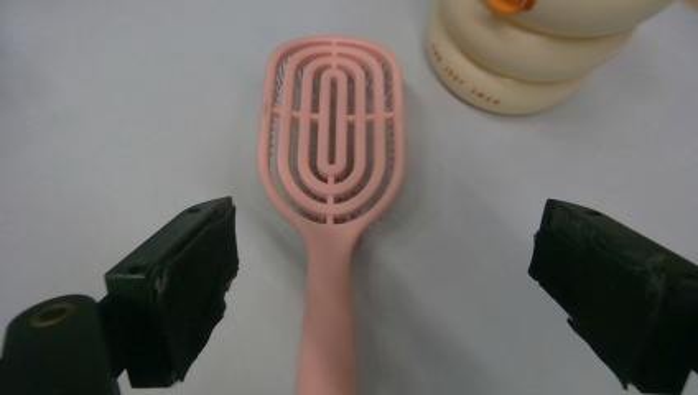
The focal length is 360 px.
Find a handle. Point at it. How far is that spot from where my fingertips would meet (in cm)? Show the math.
Where the fingertips would meet: pixel (376, 217), depth ~ 11.2 cm
Handle: pixel (326, 377), depth ~ 14.9 cm
Forward = object depth - fingertip depth = 14.9 - 11.2 = 3.7 cm
Right of the fingertips ~ -1.8 cm
Down from the fingertips ~ 6.9 cm
Total distance = sqrt(forward**2 + right**2 + down**2) = sqrt(3.7**2 + (-1.8)**2 + 6.9**2) = 8.0 cm
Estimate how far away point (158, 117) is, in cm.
21.5
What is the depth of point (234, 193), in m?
0.202
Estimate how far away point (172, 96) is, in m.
0.219
